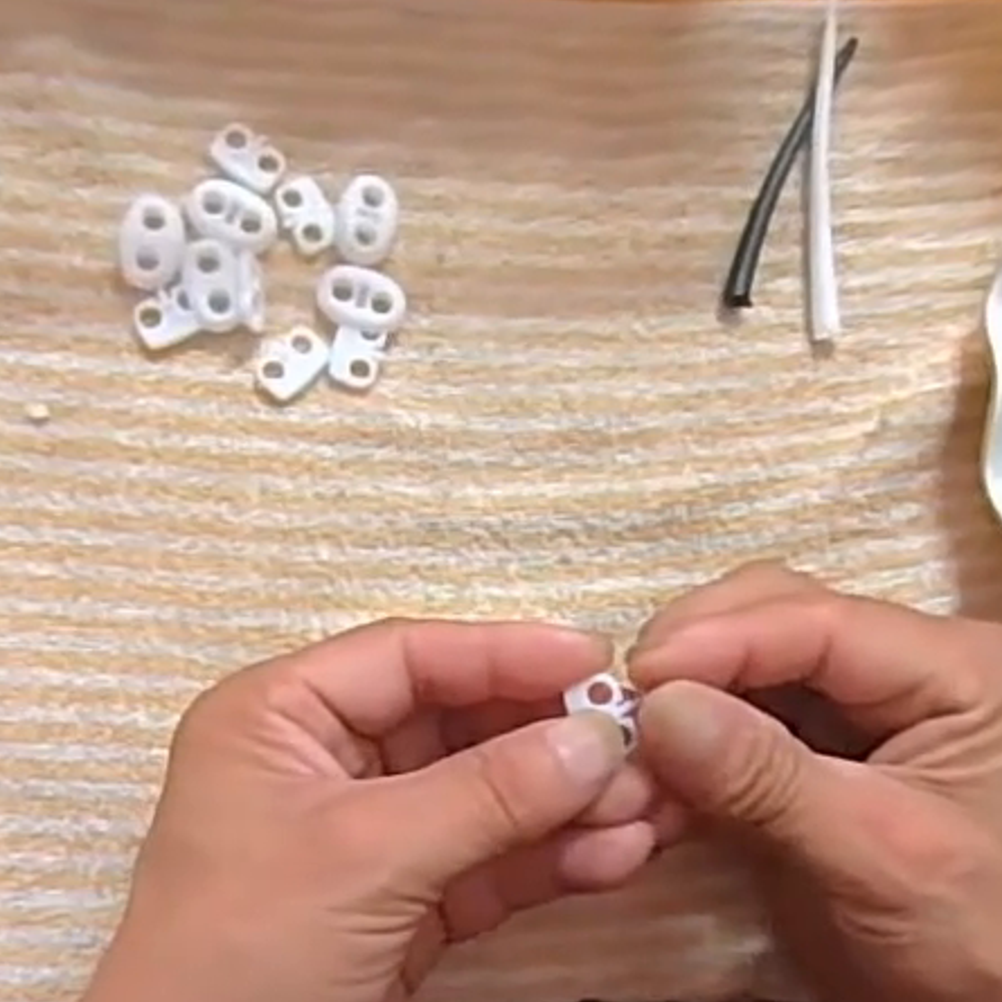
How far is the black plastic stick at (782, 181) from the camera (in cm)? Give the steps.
Endpoints: (846, 38), (731, 314)
Actual span ~ 8.0 cm
Span in pixels = sqrt((846 - 731)**2 + (314 - 38)**2) = 299 px
Focal length ~ 1300 px
Distance from the camera = focal length * actual span / span in pixels = 1300 * 8.0 / 299 = 34.8 cm
